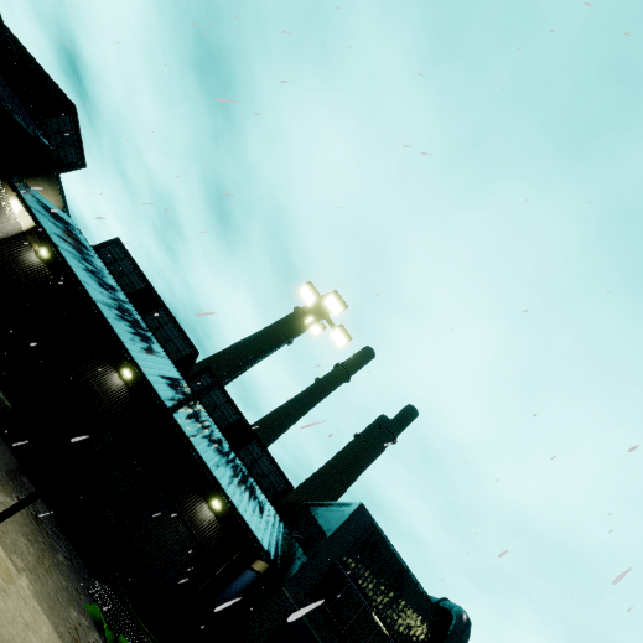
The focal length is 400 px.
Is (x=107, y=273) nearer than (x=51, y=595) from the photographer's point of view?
No

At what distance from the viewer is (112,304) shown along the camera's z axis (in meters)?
22.3

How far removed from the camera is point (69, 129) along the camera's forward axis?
25.3 m

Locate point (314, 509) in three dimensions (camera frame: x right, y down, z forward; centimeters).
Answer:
(-45, 1165, 2417)

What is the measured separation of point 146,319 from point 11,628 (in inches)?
957

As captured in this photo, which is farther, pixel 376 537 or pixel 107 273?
pixel 107 273

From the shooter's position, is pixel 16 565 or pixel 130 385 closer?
pixel 16 565

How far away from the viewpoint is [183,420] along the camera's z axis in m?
20.0

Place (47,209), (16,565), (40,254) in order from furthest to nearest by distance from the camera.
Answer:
(40,254) → (47,209) → (16,565)

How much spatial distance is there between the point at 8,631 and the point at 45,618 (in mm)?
2098

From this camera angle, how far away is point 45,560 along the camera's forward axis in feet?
38.0

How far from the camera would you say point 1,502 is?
11312 millimetres

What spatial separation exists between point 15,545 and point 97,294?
13.4 metres

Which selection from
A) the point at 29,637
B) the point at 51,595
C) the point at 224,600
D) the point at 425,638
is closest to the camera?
the point at 29,637

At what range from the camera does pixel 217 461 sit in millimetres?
20541

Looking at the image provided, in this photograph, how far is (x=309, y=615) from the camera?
16646 mm

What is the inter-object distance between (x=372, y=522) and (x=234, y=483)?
7.31 m

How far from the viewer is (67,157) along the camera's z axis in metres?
27.0

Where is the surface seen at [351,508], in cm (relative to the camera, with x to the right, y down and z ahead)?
(148, 933, 1940)

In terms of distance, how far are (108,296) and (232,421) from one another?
39.0 ft

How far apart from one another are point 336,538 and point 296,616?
62.3 feet

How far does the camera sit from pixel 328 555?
17652mm

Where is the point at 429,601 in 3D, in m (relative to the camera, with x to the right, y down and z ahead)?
(5.21, 13.58, 18.63)
